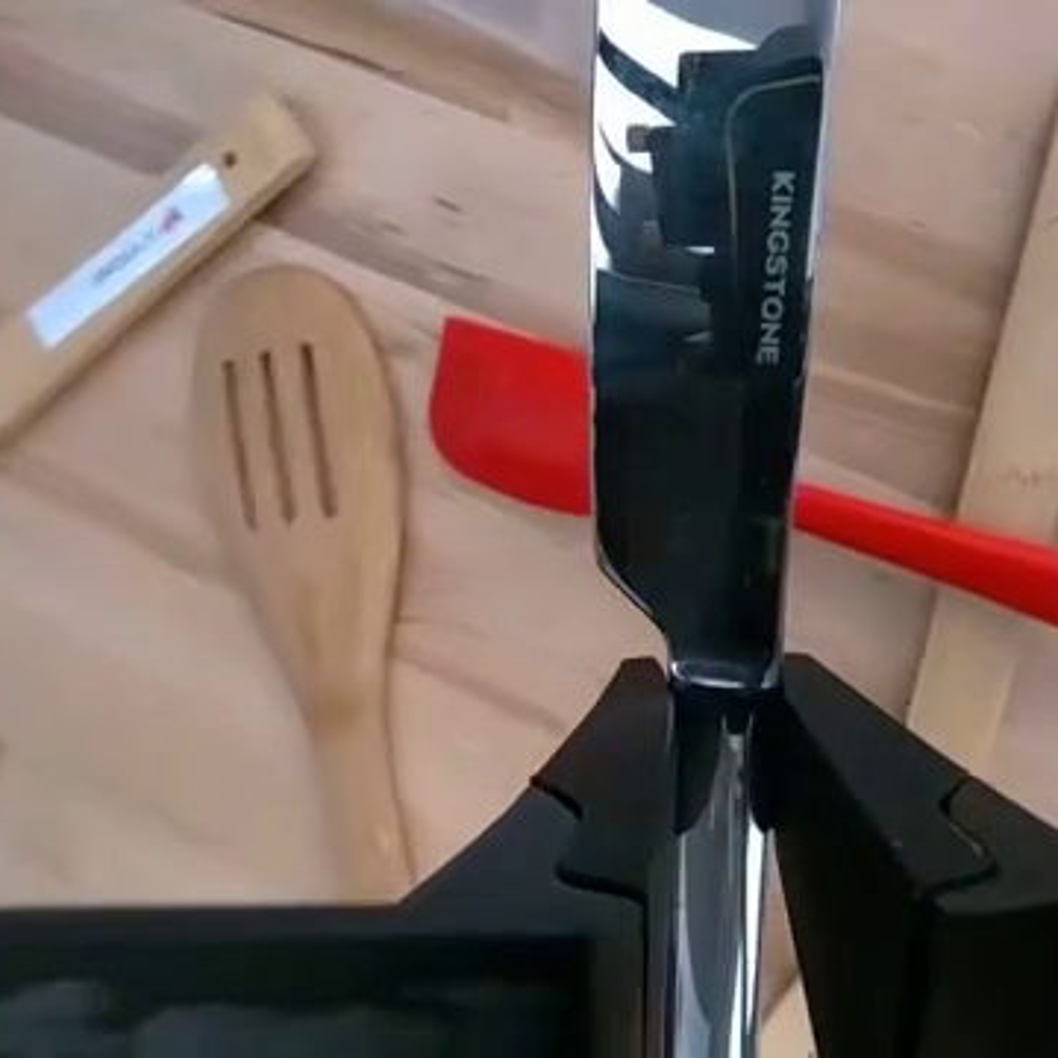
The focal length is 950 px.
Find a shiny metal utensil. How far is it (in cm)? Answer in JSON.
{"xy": [709, 63], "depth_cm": 7.7}
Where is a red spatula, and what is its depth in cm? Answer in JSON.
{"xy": [512, 380], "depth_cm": 23.1}
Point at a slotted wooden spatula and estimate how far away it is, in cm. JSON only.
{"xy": [298, 421], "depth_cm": 24.3}
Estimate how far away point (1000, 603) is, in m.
0.20
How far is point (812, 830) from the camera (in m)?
0.08
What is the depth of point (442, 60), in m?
0.23
